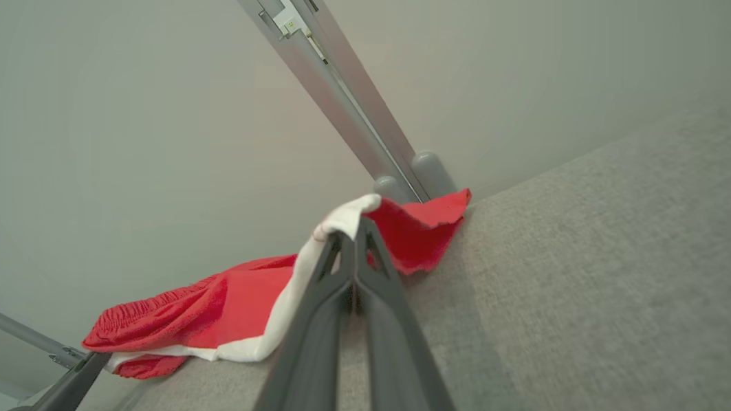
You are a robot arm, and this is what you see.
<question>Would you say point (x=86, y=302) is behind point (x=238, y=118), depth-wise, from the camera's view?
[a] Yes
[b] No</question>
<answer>a</answer>
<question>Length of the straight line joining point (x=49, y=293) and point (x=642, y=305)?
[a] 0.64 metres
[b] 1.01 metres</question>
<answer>b</answer>
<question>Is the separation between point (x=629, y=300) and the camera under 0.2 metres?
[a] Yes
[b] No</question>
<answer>a</answer>
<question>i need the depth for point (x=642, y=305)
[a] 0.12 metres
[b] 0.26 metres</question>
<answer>a</answer>
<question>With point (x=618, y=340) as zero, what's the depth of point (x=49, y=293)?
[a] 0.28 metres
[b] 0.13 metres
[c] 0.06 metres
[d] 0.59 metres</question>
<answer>d</answer>
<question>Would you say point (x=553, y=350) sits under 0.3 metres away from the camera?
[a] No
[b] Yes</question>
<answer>b</answer>
